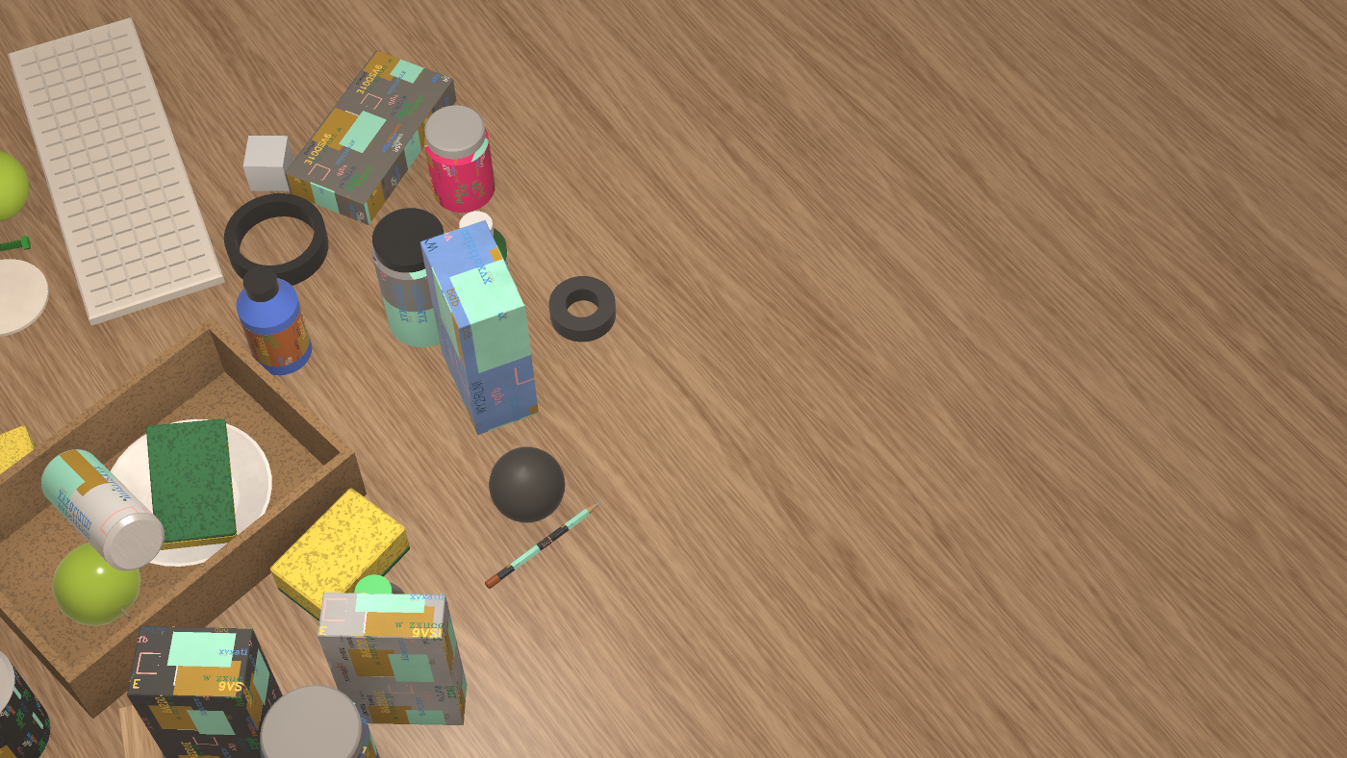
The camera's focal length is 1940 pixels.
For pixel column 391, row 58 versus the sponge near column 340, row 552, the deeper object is pixel column 391, row 58.
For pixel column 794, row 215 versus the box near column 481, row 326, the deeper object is pixel column 794, row 215.
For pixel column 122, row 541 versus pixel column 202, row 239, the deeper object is pixel column 202, row 239.
